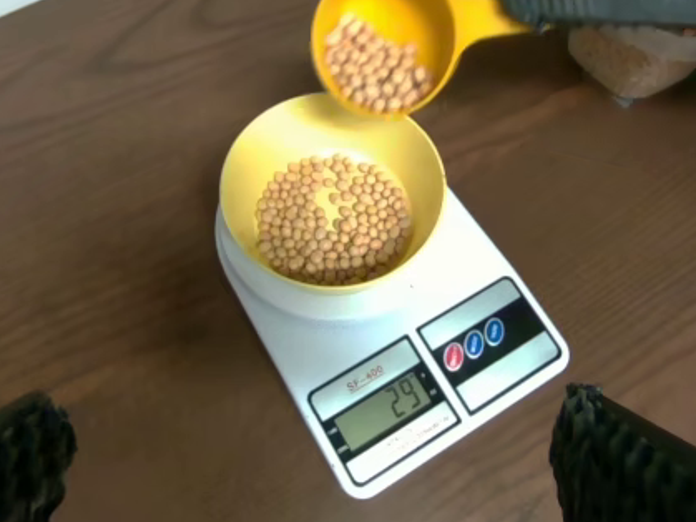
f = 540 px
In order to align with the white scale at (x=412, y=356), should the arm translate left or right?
Right

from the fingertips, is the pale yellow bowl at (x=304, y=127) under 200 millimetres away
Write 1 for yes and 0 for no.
0

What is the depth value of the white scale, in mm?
306 millimetres

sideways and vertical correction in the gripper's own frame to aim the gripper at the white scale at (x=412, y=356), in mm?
Right by 57 millimetres, down by 125 millimetres

